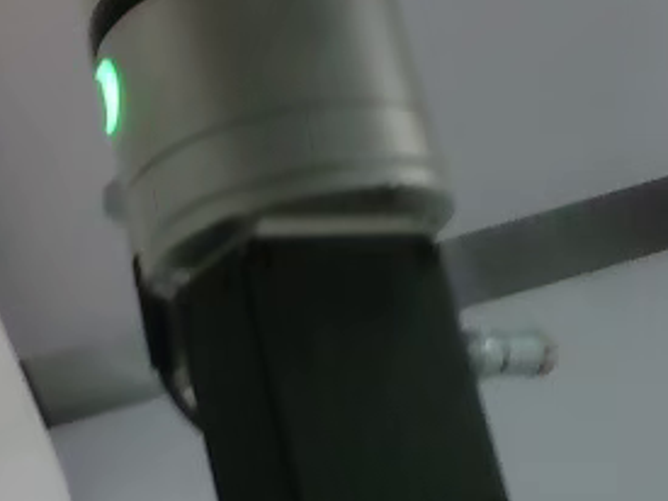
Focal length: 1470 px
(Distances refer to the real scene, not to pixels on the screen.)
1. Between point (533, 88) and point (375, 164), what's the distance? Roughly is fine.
Roughly 57 cm
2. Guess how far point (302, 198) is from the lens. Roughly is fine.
Roughly 21 cm
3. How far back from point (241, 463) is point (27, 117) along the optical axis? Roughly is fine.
Roughly 49 cm
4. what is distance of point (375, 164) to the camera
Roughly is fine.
Roughly 21 cm
